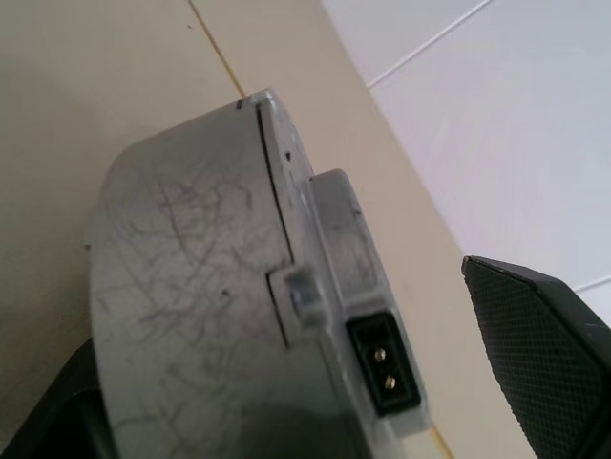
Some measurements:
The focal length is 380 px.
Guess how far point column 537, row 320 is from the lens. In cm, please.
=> 6.9
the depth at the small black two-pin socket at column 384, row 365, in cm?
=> 6.2
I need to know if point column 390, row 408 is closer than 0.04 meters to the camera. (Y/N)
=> N.
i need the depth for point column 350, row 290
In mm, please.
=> 64
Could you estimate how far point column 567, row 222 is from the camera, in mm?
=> 491
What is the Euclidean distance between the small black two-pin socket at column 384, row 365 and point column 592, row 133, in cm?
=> 54.5
